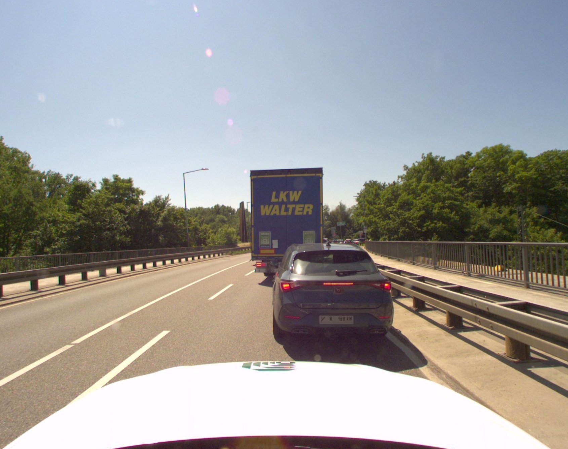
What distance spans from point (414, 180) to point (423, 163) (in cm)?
357

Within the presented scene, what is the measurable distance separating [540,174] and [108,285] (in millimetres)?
73648

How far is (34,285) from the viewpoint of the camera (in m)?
9.74

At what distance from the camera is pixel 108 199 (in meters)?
28.7

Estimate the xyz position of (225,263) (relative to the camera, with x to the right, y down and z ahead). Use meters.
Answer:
(-4.22, 2.71, 22.91)

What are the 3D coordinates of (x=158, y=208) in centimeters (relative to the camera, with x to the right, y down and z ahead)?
(-1354, -168, 3433)

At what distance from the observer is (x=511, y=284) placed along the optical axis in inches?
313

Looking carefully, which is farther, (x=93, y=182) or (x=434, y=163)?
(x=434, y=163)

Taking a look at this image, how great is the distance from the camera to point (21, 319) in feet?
20.7

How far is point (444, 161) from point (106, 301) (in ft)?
232

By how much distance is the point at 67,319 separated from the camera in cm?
623

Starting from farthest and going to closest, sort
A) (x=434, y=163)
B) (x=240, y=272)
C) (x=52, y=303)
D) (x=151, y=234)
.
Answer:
(x=434, y=163) > (x=151, y=234) > (x=240, y=272) > (x=52, y=303)

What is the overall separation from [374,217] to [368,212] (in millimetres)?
3883

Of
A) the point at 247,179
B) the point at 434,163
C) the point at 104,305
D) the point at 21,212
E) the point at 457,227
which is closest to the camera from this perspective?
the point at 104,305

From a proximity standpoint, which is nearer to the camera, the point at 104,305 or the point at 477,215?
the point at 104,305

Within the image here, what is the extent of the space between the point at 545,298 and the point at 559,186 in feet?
220

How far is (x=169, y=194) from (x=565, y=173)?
2516 inches

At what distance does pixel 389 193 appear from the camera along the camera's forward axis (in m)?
51.8

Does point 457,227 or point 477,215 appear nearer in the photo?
point 477,215

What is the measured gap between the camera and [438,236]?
140 ft

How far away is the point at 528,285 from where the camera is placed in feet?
25.3

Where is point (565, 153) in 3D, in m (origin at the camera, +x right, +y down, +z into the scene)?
(47.50, -11.81, 59.11)

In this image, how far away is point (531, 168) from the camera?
5389cm
